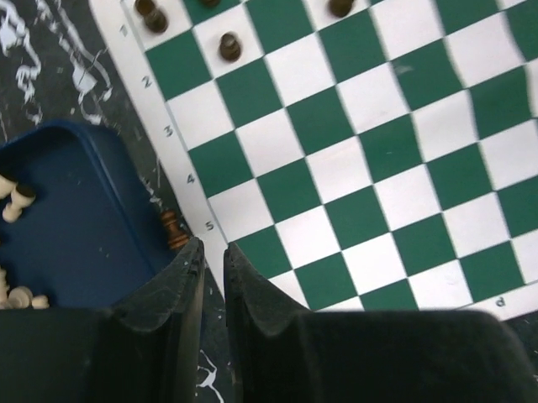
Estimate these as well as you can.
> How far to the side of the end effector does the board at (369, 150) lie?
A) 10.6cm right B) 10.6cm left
A) 10.6cm right
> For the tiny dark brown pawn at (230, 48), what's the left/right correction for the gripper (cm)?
1.0cm right.
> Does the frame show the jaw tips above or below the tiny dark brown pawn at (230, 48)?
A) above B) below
B) below
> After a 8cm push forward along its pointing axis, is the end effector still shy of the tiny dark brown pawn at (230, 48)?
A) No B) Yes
B) Yes
